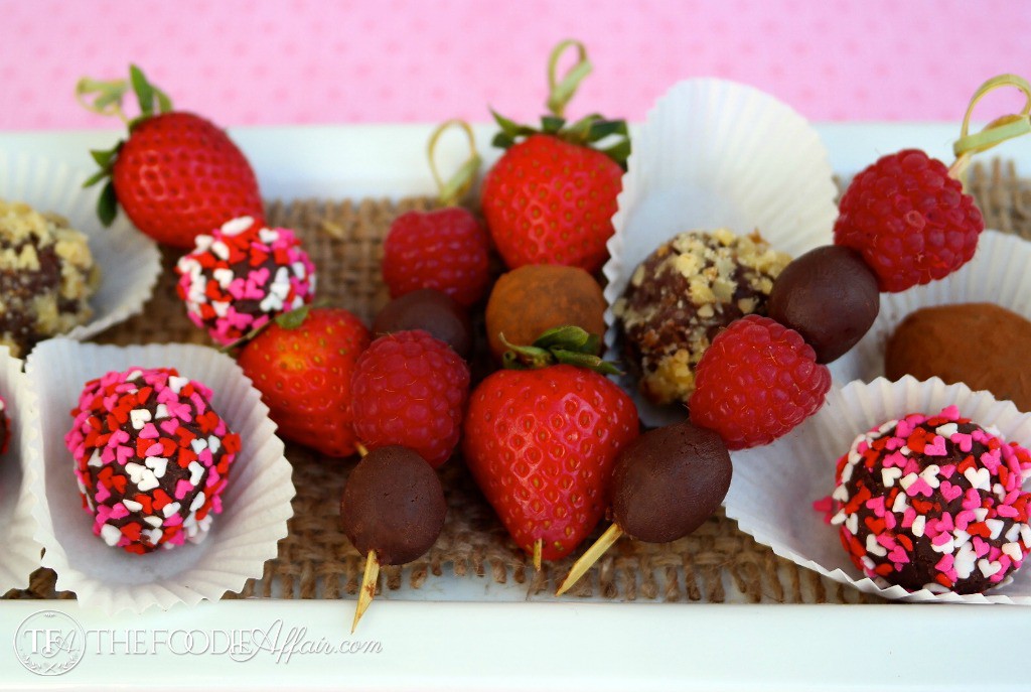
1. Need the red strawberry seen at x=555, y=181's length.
4.5cm.
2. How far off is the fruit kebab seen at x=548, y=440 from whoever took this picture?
25.6cm.
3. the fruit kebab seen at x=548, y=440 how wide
3.1cm.
